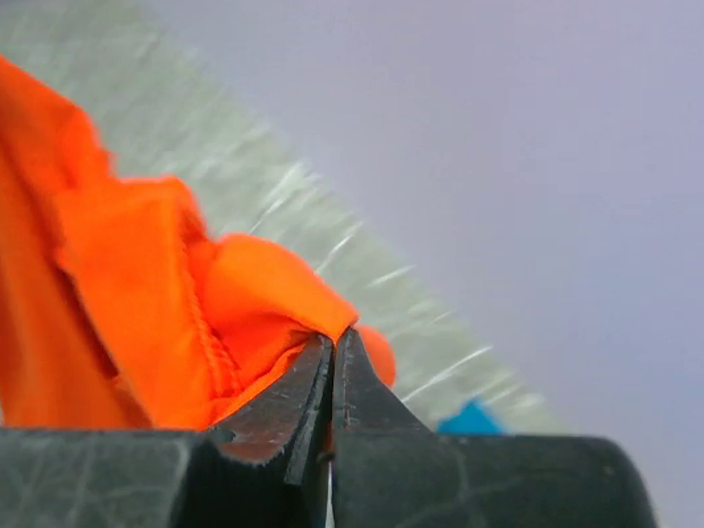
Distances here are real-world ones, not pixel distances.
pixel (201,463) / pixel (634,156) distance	474 mm
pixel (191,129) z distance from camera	698 mm
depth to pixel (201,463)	36 mm
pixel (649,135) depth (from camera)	412 mm
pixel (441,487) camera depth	31 mm
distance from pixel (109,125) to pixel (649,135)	606 mm
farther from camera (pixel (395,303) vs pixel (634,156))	pixel (395,303)
